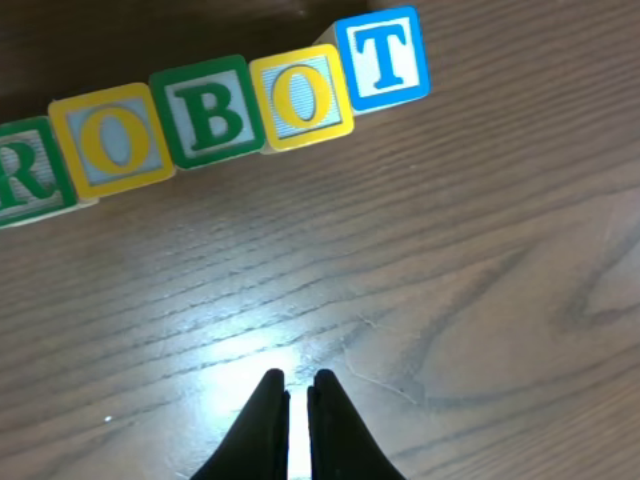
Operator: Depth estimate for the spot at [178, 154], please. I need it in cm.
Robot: 13 centimeters.
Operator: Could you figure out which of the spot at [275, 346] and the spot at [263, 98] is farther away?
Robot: The spot at [275, 346].
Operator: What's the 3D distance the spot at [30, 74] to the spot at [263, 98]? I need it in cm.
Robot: 8 centimeters.
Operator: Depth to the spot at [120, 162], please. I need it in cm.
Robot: 13 centimeters.
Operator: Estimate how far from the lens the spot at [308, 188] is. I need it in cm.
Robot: 18 centimeters.
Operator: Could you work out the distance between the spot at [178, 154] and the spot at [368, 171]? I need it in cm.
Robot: 8 centimeters.
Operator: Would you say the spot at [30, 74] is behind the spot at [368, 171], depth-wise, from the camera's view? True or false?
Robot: False.
